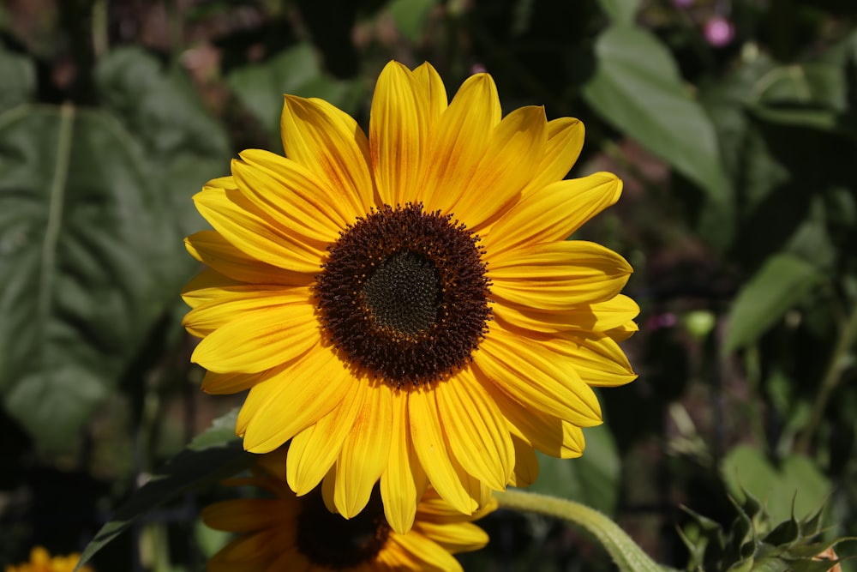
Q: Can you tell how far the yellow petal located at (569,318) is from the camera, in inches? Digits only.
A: 15.1
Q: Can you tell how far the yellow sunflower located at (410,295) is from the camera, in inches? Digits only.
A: 16.3
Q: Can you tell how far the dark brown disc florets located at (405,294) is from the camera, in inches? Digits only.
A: 16.3
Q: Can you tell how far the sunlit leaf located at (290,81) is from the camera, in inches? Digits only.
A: 24.5
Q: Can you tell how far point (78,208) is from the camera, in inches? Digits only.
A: 23.3
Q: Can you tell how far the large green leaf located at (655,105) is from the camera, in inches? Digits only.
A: 22.7
